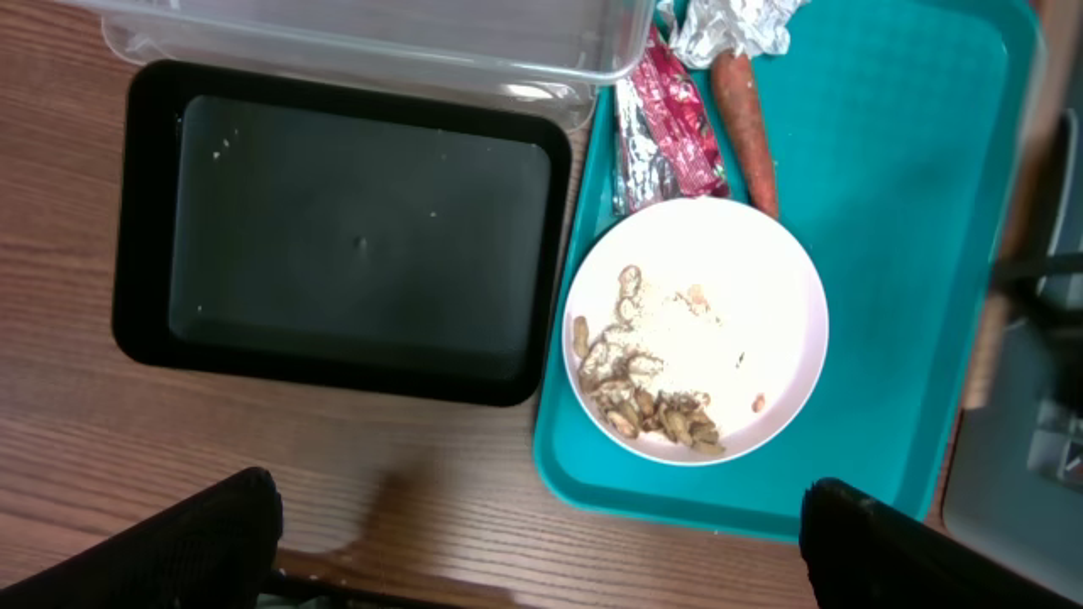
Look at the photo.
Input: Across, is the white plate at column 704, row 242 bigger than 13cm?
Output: Yes.
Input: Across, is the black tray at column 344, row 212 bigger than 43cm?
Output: No.
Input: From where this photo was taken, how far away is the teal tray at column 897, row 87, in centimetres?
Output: About 39.0cm.
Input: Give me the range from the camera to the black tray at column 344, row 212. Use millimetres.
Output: About 375mm.
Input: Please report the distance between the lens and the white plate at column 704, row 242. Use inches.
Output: About 15.1in.
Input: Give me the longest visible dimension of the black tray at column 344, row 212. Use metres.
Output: About 0.279m.
